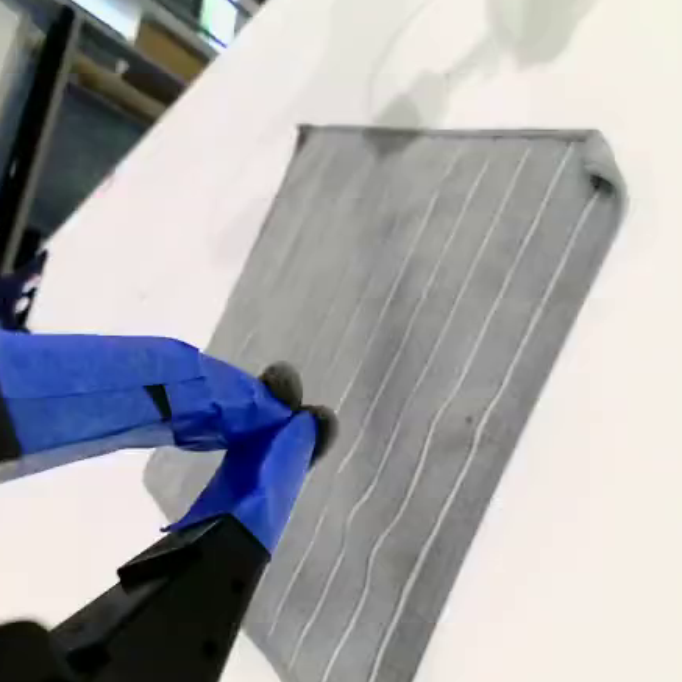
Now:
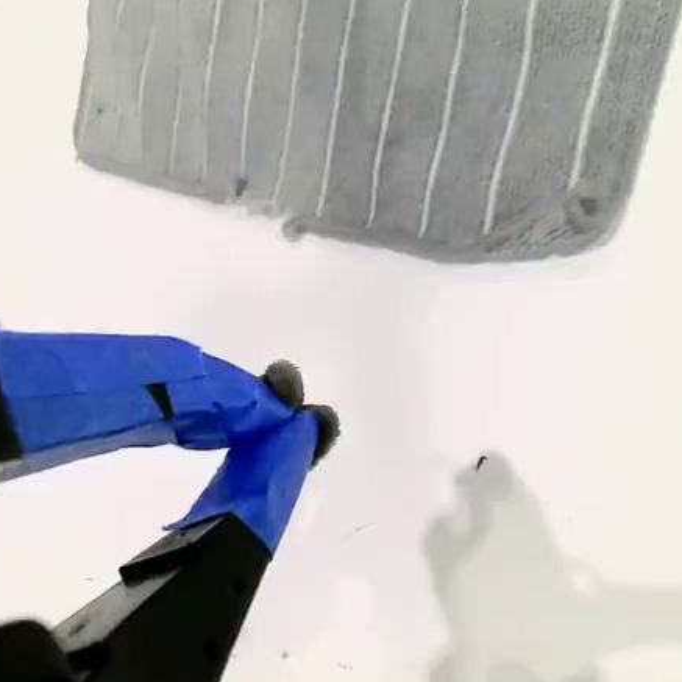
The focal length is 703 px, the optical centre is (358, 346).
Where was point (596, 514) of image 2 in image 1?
out of view
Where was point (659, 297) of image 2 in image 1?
[585, 573]
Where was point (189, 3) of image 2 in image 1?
[252, 329]
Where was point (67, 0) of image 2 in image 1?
[164, 320]
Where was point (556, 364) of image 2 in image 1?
[510, 629]
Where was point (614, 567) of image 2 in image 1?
out of view
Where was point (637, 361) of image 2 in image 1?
[572, 629]
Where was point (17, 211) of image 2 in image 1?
[91, 476]
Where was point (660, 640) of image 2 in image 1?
out of view
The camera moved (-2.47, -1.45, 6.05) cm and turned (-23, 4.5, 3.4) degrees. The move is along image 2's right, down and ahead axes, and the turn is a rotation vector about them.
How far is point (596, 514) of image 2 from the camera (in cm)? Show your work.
Match in image 1: out of view, so can't triangulate
Estimated depth ≈ 21.4 cm
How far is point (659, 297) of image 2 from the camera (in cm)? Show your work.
Match in image 1: (585, 573)
Lens distortion: small
With the camera's turn undone = (585, 573) rotated by (23, -4.5, -3.4) degrees = (521, 270)
Disparity in x = 521 − 659 = -138 px
Pixels from centre = 521 − 358 = 163 px
Depth = (focal length × move right − pixels from centre × move ahead) ÷ disparity = (703 × (-2.47) − 163 × 6.05) ÷ (-138) = (-1736.41 − 986.15) ÷ (-138) = -2722.56 ÷ (-138) = 19.7 cm
